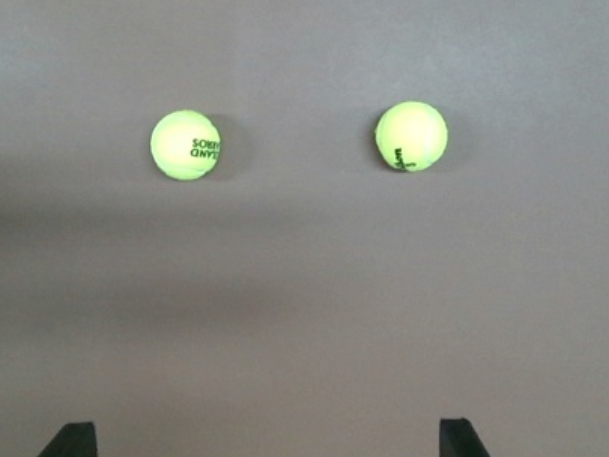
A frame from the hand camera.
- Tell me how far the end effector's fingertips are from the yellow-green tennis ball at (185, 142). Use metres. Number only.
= 0.413
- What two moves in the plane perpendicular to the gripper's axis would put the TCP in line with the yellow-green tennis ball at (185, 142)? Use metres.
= left: 0.099; up: 0.087
